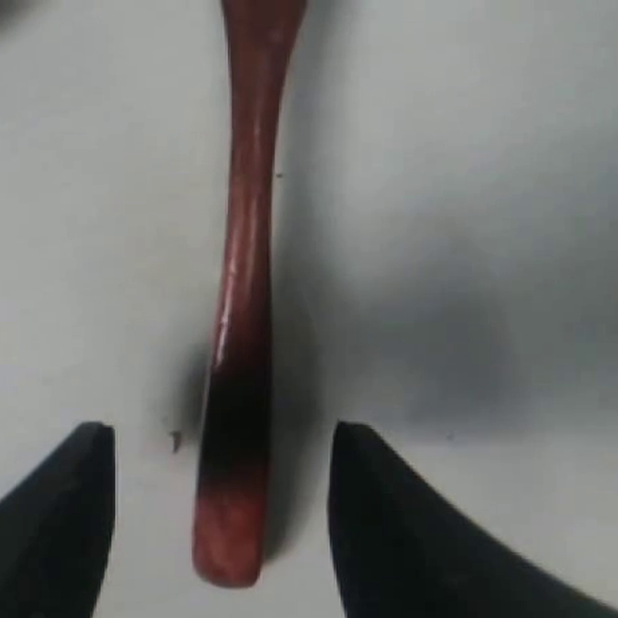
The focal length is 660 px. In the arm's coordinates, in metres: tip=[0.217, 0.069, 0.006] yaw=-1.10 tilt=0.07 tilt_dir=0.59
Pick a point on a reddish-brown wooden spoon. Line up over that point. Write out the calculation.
Reddish-brown wooden spoon: at (263, 27)
Spot straight below the gripper: (227, 429)
Gap right in the picture ~ 0.004 m
Gap up in the picture ~ 0.076 m
Picture right, in the arm's axes = (cos(yaw), sin(yaw)) = (cos(-1.10), sin(-1.10)) = (0.454, -0.891)
Picture up, in the arm's axes = (-sin(yaw), cos(yaw)) = (0.891, 0.454)
Move = gap right * picture right + gap up * picture up = 0.004 * (0.454, -0.891) + 0.076 * (0.891, 0.454) = (0.070, 0.031) m
Target = tip + move = (0.217, 0.069) + (0.070, 0.031) = (0.287, 0.100) m
Length of the move = sqrt(0.070**2 + 0.031**2) = 0.077 m
Lined up before moving (within 0.02 m)? 0.077 >= 0.02, so no
